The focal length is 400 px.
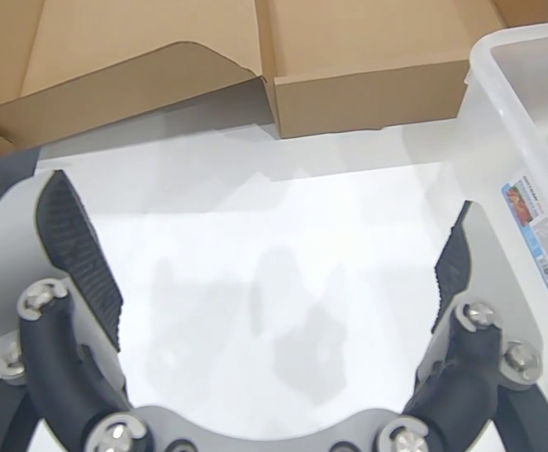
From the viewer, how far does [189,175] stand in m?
0.292

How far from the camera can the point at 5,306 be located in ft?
0.281

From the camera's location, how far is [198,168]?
293 millimetres

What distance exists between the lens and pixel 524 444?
0.080 m

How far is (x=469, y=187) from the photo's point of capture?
0.882ft

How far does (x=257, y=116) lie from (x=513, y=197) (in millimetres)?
181

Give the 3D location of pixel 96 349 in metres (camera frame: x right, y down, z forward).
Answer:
(-0.039, 0.028, 0.087)

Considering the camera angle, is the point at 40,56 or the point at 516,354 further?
the point at 40,56

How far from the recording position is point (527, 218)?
0.204m

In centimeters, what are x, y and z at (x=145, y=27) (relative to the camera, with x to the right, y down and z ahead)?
(-9.8, -15.2, 28.3)

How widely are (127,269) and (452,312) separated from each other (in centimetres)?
23.2

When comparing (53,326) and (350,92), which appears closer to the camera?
(53,326)

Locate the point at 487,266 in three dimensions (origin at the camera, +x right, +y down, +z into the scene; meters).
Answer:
(0.051, 0.010, 0.099)

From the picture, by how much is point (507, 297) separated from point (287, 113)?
0.664 ft

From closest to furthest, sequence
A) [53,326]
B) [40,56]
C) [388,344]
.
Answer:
1. [53,326]
2. [388,344]
3. [40,56]

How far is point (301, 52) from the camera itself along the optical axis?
12.72 inches

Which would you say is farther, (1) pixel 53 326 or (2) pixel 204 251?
(2) pixel 204 251

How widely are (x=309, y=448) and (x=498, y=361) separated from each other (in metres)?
0.041

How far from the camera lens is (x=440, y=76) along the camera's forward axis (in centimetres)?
25.0

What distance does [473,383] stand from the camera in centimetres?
7.6

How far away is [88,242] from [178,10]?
0.796ft

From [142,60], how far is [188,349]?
17.8 cm

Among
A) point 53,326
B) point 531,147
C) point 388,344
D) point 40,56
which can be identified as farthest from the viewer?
point 40,56
